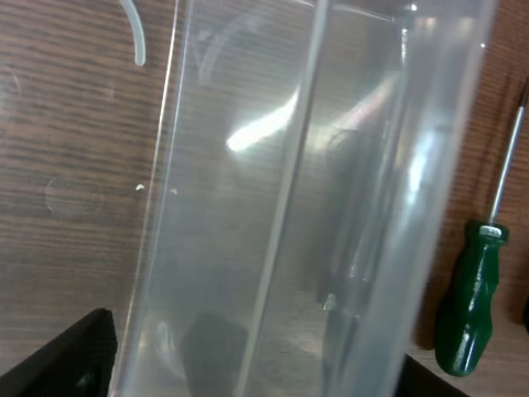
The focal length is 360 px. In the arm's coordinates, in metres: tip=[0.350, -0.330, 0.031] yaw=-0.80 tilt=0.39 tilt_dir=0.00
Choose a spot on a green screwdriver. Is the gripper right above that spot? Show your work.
Green screwdriver: pixel (462, 326)
Where the gripper would land: (191, 270)
Offset right in the picture: about 0.118 m
Offset up in the picture: about -0.032 m
Picture right, in the arm's axes = (cos(yaw), sin(yaw)) = (cos(-0.80), sin(-0.80)) = (0.697, -0.717)
Picture up, in the arm's axes = (-sin(yaw), cos(yaw)) = (0.717, 0.697)
Move = offset right * picture right + offset up * picture up = 0.118 * (0.697, -0.717) + (-0.032) * (0.717, 0.697) = (0.059, -0.107) m
New position = tip + move = (0.350, -0.330) + (0.059, -0.107) = (0.409, -0.437) m
Distance to move = sqrt(0.059^2 + (-0.107)^2) = 0.122 m
Lined up (within 0.02 m)? 0.122 >= 0.02, so no
